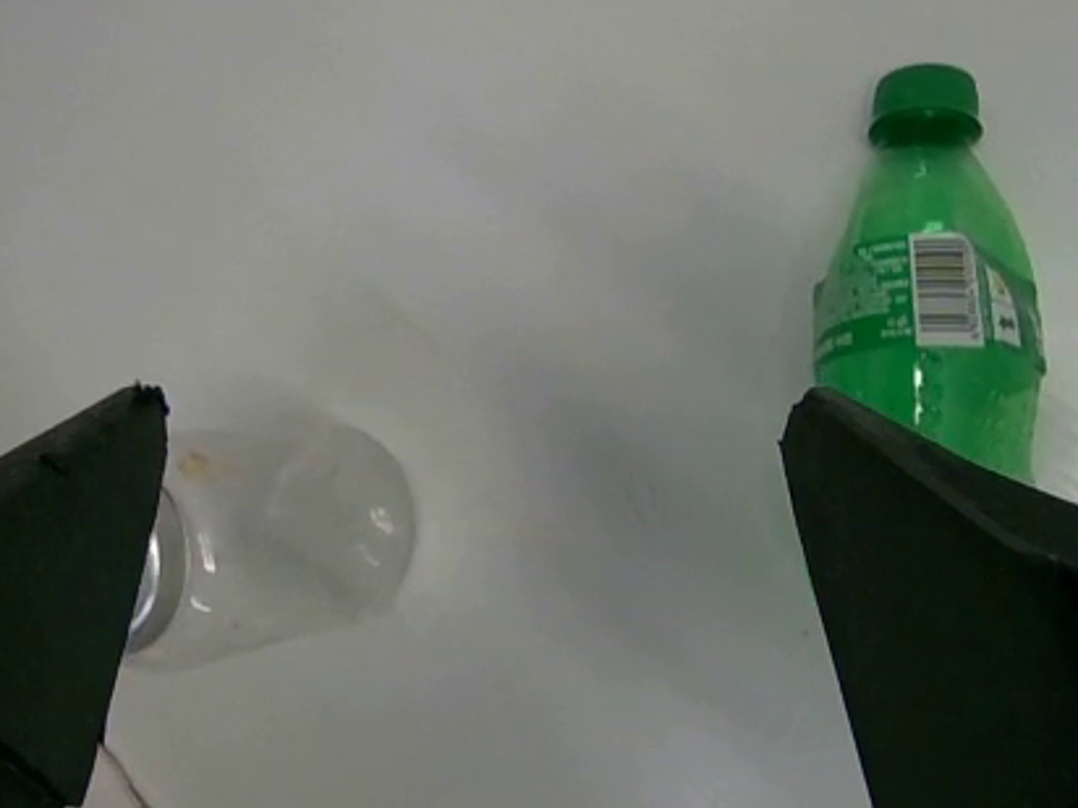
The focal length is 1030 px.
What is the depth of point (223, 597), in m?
0.300
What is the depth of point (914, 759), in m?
0.106
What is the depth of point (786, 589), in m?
0.327
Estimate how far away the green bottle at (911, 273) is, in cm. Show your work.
Physical size: about 5.7 cm
Edge pixels: (828, 273), (1032, 273)
Apparent size = 1032 - 828 = 204 px
Depth = focal length * physical size / apparent size = 1030 * 5.7 / 204 = 28.8 cm
